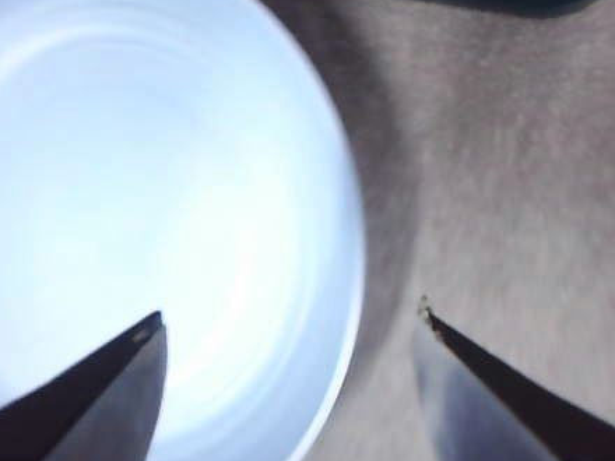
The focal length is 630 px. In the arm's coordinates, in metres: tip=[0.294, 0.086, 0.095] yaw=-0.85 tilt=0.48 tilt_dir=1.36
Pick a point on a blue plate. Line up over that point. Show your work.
Blue plate: pixel (2, 83)
Spot straight below the gripper: (360, 307)
Gap right in the picture ≈ -0.132 m
Gap up in the picture ≈ 0.073 m
Picture right, in the arm's axes = (cos(yaw), sin(yaw)) = (cos(-0.85), sin(-0.85)) = (0.660, -0.751)
Picture up, in the arm's axes = (-sin(yaw), cos(yaw)) = (0.751, 0.660)
Move = gap right * picture right + gap up * picture up = -0.132 * (0.660, -0.751) + 0.073 * (0.751, 0.660) = (-0.032, 0.147) m
New position = tip + move = (0.294, 0.086) + (-0.032, 0.147) = (0.262, 0.233) m
Length of the move = sqrt((-0.032)^2 + 0.147^2) = 0.150 m
Already lined up (within 0.02 m)? 0.150 >= 0.02, so no
